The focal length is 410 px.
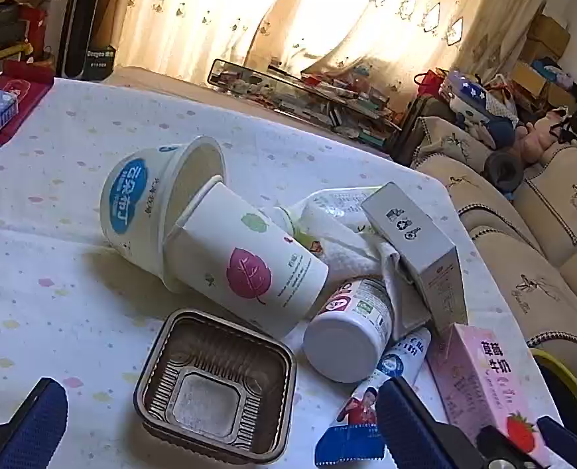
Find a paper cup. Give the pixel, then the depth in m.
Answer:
(254,269), 0.213 m

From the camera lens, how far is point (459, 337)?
26.2 cm

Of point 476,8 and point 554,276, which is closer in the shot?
point 554,276

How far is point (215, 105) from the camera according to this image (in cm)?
223.3

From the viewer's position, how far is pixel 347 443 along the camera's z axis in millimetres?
185

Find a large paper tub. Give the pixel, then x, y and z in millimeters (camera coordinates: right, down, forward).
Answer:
[146, 194], at (-72, -22, 201)

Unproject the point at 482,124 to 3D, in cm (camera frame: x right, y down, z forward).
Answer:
(119.1, -67.6, 221.6)

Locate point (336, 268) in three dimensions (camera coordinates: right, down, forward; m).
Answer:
(0.031, 0.021, 0.257)

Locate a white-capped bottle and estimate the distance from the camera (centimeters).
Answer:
(346, 327), 22.0 centimeters

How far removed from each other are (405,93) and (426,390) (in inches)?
112.39

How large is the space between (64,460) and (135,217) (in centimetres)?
12.7

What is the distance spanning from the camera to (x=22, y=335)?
0.566 feet

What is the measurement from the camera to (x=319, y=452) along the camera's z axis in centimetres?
19.2

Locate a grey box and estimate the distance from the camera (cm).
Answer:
[418,251], 24.3 cm

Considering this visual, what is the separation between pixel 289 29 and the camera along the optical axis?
8.610ft

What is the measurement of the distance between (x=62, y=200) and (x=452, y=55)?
304.2 cm

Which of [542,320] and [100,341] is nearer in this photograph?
[100,341]

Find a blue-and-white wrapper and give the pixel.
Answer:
(367, 401)

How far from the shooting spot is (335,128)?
2531 mm

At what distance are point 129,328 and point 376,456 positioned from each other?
14.7cm

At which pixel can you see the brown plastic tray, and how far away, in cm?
[217,387], 20.1 cm

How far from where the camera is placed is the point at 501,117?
86.19 inches
